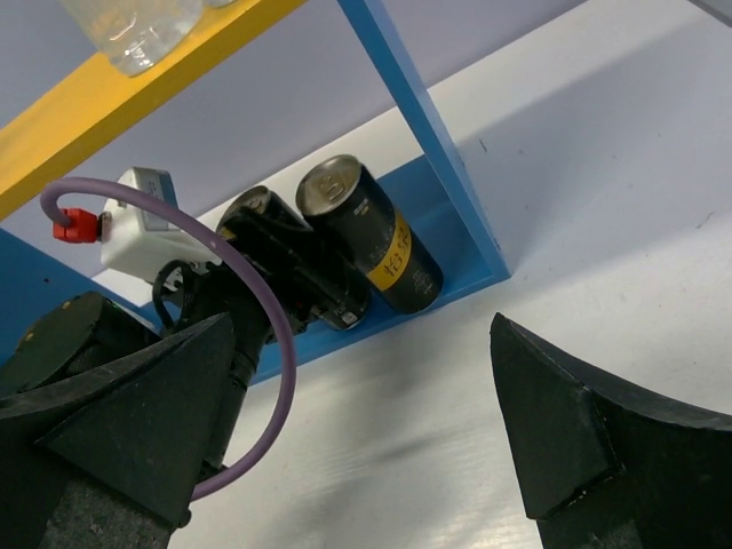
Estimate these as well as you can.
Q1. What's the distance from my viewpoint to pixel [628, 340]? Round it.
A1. ~31 centimetres

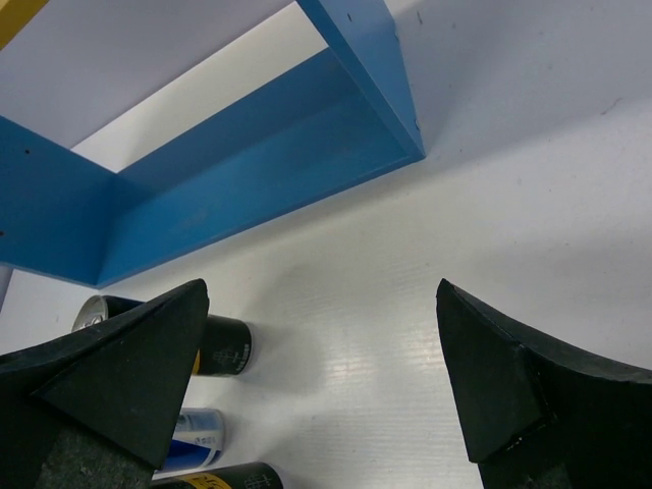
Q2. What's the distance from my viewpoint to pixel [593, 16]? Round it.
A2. ~33 centimetres

